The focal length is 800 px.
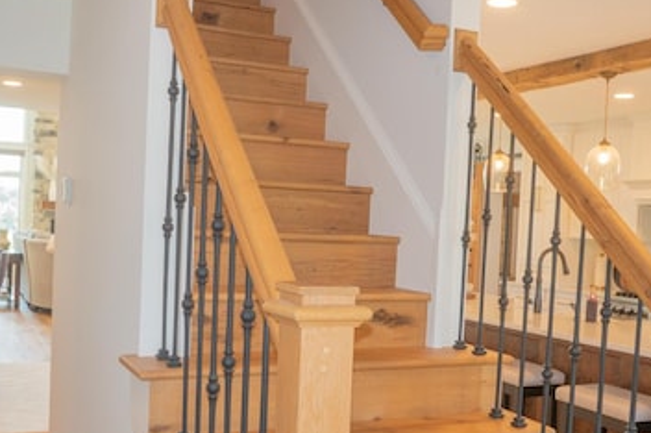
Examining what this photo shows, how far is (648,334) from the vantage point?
399cm

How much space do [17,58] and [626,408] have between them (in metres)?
3.13

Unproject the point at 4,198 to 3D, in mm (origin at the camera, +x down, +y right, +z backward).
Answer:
(-303, -5760, -14489)

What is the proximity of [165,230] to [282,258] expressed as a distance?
91 centimetres

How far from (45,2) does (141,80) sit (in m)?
1.64

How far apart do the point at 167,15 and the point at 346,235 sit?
109cm

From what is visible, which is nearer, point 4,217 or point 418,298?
point 418,298

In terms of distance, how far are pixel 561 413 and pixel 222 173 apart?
291 centimetres

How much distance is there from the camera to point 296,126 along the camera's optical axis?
3.54 m

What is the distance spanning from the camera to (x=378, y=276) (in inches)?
120

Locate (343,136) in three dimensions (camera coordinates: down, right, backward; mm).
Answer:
(-345, 77, -3474)

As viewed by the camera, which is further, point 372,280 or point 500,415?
point 372,280

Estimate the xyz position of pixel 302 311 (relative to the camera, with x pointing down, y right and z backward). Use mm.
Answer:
(156, -38, -1302)

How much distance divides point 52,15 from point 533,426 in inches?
113

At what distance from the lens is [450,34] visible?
9.21ft

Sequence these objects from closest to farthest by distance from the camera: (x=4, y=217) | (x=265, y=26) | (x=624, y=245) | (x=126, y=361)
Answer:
(x=624, y=245) < (x=126, y=361) < (x=265, y=26) < (x=4, y=217)

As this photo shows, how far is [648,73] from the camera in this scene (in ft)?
16.8

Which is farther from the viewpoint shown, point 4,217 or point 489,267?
point 4,217

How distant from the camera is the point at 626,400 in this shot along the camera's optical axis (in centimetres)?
335

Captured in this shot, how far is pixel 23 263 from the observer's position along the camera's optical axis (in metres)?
11.9

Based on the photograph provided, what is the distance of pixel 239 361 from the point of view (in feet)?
7.75

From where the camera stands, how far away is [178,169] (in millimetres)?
2430

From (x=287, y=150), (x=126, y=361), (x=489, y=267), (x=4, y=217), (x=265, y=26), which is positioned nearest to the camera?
(x=126, y=361)
